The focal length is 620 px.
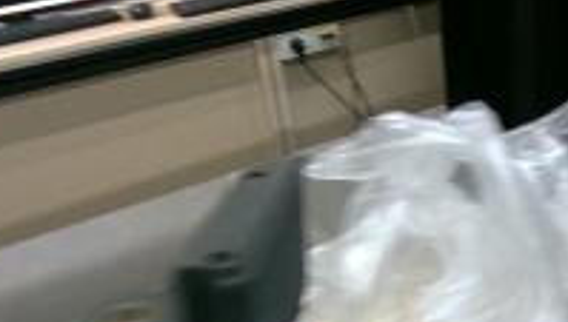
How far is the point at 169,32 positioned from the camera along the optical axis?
3.539ft

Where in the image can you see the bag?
(440, 289)

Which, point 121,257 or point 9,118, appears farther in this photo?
point 121,257

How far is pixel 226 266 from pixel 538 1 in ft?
4.310

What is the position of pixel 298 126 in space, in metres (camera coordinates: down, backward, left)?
(-0.095, -1.754, -0.047)

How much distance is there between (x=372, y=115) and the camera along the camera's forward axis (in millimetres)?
1782

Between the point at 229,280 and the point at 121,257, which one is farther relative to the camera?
the point at 121,257

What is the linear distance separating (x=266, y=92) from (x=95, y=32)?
1.446 feet

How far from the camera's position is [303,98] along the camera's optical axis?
1.722 m

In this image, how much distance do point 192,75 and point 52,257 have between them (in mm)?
962

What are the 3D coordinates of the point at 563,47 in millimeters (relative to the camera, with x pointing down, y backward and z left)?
(-253, -1280, -615)

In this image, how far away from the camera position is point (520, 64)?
135.0 centimetres

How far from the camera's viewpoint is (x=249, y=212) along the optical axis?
3.61 inches

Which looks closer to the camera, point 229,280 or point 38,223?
point 229,280

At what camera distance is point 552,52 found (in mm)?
1286

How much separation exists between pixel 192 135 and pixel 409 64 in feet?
2.108

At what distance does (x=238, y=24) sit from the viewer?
1.130 m

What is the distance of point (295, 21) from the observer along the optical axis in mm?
1178
